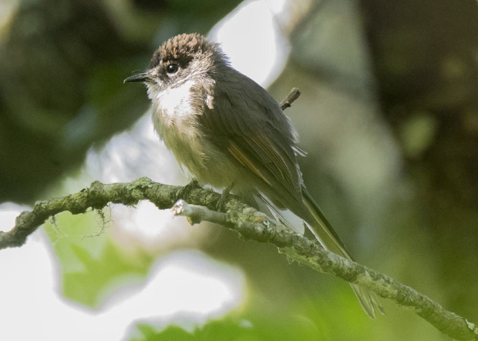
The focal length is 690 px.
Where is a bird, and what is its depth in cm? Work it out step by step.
Pixel: (235, 136)
Endpoints: (158, 48), (382, 312)
Apparent span = sqrt((382 - 158)^2 + (312 - 48)^2) = 346 px
Real span: about 13.4 cm
Distance from the camera = focal length * real span / apparent span = 690 * 13.4 / 346 = 26.7 cm
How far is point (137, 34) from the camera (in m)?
0.266
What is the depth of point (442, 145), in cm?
24.3
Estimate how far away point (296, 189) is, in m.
0.259
